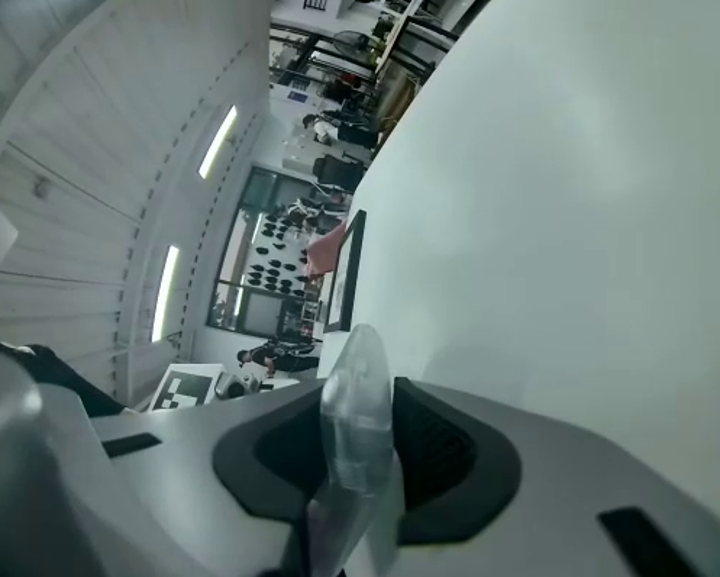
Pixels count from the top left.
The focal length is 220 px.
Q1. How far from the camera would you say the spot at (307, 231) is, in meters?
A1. Approximately 4.119m

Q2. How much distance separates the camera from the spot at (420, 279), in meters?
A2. Approximately 0.170m

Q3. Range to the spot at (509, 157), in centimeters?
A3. Approximately 9.3cm

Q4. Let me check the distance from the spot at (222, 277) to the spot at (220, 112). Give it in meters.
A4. Approximately 3.008m

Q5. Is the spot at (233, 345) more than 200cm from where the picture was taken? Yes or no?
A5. Yes

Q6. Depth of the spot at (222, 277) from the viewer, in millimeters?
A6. Approximately 4099mm

